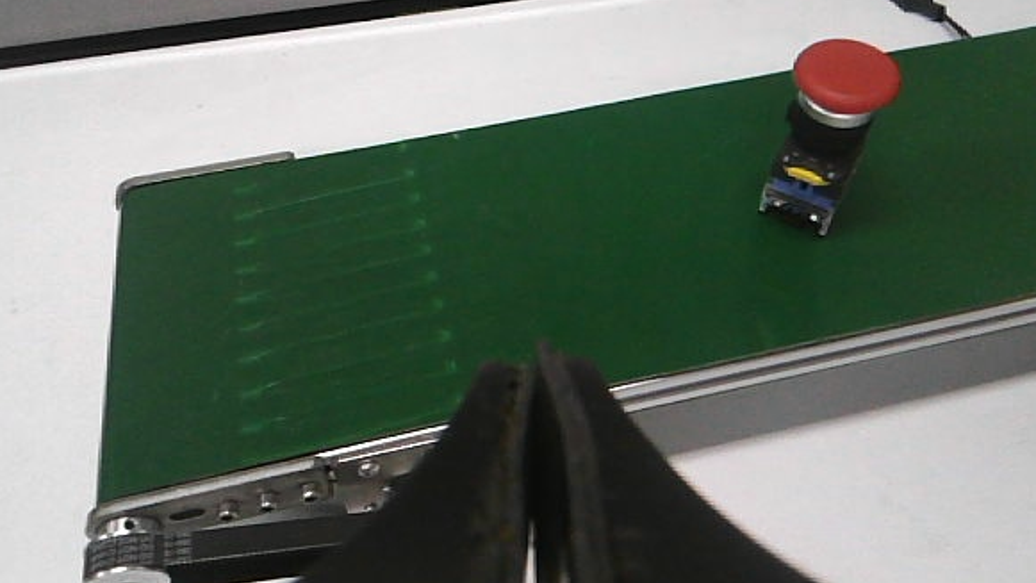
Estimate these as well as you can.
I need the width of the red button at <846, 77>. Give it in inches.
About 1.4 inches, judging by the image.

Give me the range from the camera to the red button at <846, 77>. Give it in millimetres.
The red button at <846, 77> sits about 311 millimetres away.

